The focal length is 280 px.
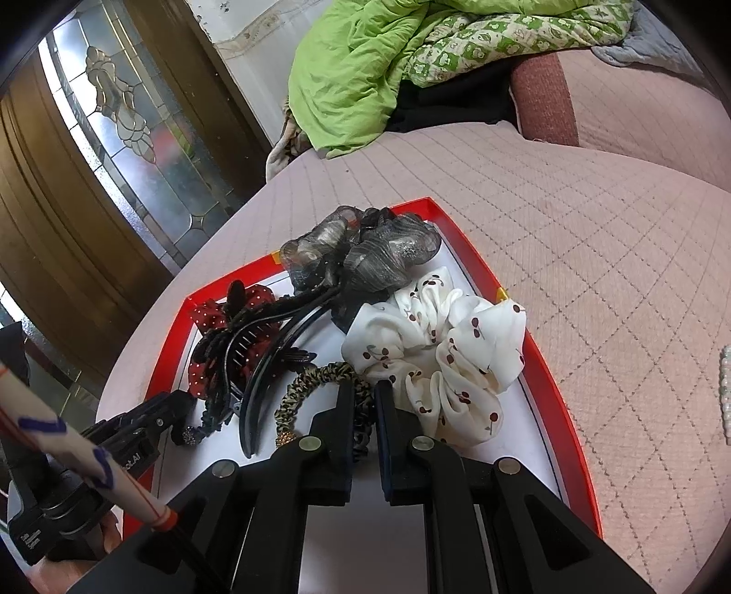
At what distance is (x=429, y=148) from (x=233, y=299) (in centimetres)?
37.0

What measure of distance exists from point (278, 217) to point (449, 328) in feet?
1.161

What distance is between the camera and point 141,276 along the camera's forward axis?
637 mm

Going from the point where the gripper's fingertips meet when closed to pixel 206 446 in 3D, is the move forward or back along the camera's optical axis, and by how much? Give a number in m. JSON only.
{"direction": "forward", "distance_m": 0.027}

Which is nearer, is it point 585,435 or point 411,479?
point 411,479

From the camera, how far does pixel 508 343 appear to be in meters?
0.096

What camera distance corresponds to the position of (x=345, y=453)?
0.076 meters

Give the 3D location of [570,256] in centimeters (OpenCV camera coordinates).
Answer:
(15.6, -4.3, 16.2)

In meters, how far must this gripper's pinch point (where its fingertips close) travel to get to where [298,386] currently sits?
0.045

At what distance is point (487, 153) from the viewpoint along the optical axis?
31.0 cm

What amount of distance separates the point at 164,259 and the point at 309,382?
2.661 feet

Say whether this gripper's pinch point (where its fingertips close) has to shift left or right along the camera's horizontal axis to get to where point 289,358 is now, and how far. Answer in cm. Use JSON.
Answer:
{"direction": "left", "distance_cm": 4.5}

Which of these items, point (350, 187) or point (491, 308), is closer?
point (491, 308)

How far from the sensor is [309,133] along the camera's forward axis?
18.96 inches

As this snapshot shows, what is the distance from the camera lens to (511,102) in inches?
13.77

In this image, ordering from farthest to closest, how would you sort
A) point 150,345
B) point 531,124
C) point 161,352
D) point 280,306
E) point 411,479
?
point 531,124, point 150,345, point 161,352, point 280,306, point 411,479

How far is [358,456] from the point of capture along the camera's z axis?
0.118 m

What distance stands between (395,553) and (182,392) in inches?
6.80

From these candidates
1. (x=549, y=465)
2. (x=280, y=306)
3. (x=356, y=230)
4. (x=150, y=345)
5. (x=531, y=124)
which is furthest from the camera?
(x=531, y=124)

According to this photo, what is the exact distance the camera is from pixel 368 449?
121 mm

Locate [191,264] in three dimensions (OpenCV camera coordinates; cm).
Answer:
(-31.3, -9.2, 44.8)

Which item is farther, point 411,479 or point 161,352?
point 161,352

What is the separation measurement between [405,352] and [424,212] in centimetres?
14.7

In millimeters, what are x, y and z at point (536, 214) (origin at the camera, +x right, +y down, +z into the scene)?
(157, -89, 203)

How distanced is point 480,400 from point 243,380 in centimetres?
12.1

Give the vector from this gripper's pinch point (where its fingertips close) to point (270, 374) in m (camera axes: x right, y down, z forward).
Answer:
(-0.051, -0.003, 0.018)

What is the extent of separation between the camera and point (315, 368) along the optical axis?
6.42 inches
